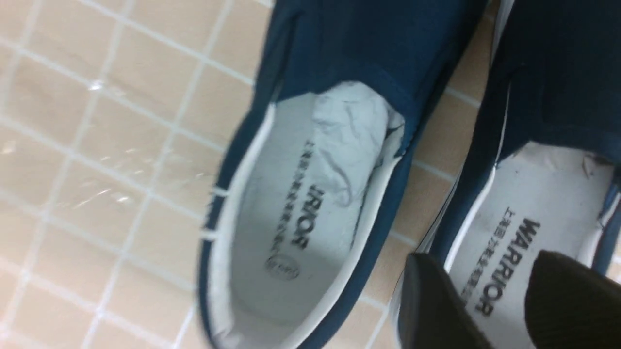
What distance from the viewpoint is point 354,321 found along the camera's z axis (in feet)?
0.789

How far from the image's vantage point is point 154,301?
251mm

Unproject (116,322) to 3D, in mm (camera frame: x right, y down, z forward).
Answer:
(-113, 82, 254)

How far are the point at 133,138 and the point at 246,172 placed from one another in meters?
0.099

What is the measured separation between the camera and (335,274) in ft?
0.685

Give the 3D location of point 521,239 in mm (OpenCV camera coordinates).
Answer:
(98, 28, 206)

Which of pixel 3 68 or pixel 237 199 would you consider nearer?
pixel 237 199

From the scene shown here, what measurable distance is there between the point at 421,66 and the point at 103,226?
19.6 centimetres

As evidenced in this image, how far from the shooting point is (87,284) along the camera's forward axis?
253 mm

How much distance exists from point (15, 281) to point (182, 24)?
17.9cm

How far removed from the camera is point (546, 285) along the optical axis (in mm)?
104

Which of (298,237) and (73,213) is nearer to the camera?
(298,237)

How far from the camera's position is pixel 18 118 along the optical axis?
24.4cm

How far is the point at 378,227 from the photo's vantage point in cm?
17.2

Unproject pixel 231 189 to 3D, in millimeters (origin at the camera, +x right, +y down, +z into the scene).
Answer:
(-32, 4, 172)

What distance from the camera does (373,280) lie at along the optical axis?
237 mm

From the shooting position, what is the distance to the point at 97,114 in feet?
0.787

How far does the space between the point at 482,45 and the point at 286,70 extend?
108 mm

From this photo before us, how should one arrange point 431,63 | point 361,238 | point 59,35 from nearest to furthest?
point 431,63 → point 361,238 → point 59,35

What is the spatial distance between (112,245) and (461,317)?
0.706 feet

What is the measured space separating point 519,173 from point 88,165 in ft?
0.732

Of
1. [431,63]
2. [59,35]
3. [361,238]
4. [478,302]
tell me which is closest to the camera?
[431,63]
